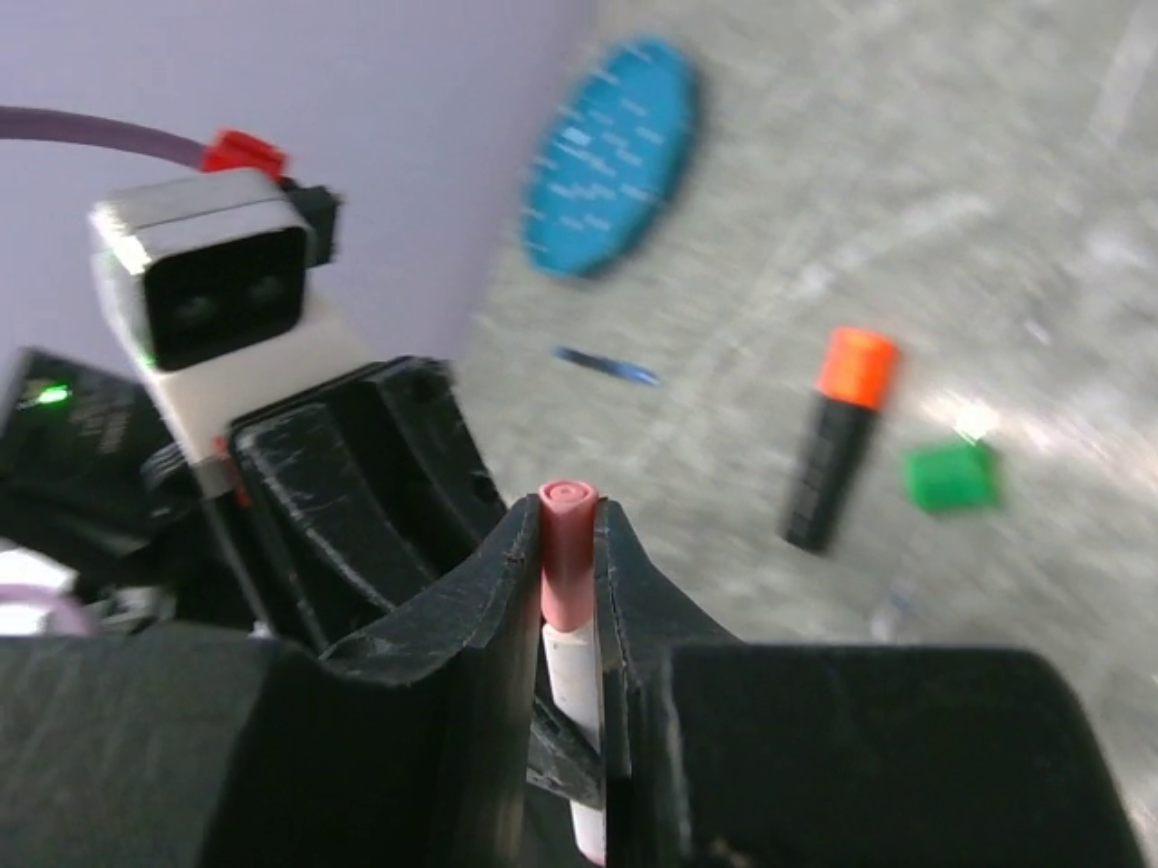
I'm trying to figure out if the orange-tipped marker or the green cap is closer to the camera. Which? The green cap.
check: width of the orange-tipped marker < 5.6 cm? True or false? True.
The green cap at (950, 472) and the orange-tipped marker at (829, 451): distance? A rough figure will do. 6 cm.
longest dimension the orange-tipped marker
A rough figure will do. 11 cm.
